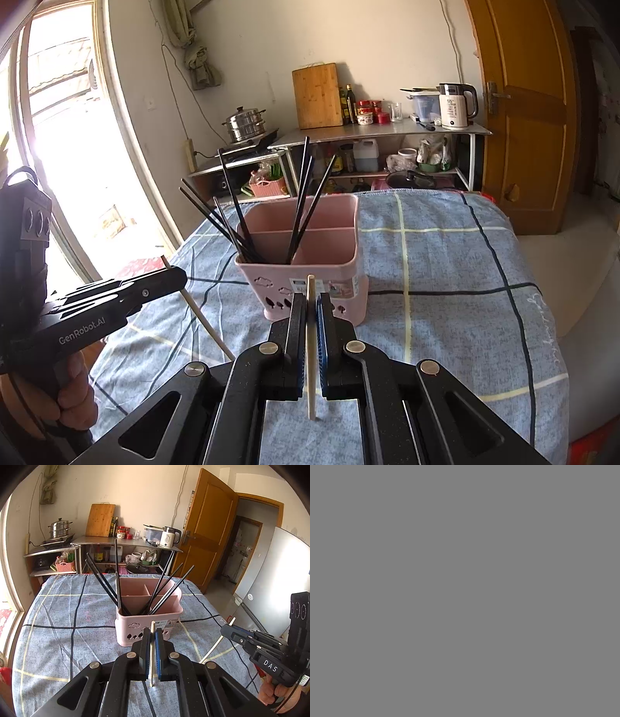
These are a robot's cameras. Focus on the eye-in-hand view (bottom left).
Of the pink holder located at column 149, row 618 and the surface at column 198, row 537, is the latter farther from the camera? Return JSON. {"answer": true}
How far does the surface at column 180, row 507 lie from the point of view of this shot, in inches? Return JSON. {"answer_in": 50.4}
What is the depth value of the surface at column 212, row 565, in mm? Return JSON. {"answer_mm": 1661}
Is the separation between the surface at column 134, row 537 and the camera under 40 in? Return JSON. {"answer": false}
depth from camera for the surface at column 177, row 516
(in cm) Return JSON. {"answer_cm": 137.1}
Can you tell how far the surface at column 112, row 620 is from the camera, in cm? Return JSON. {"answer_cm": 33.3}
